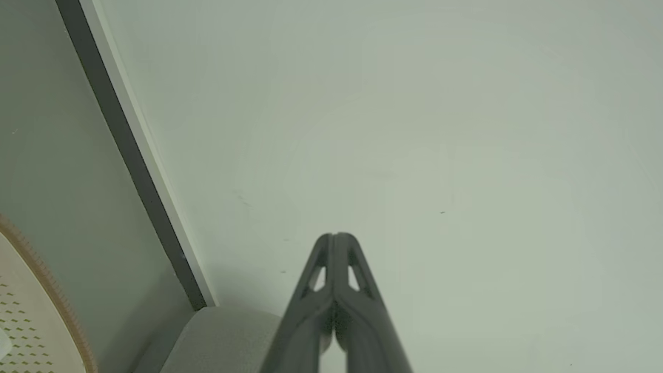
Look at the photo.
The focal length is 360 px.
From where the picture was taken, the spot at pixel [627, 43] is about 52 centimeters away.
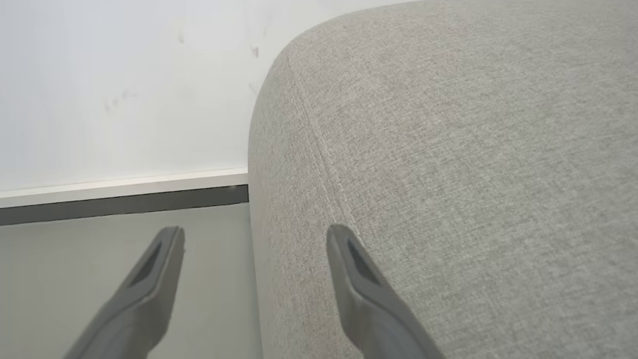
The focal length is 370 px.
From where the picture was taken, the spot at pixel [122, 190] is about 55 centimeters away.
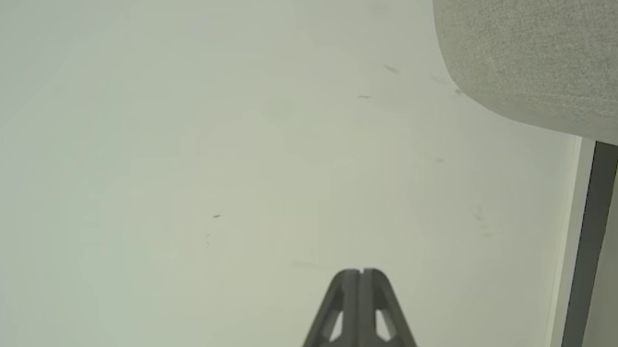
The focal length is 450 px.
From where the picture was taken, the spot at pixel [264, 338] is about 70 centimeters away.
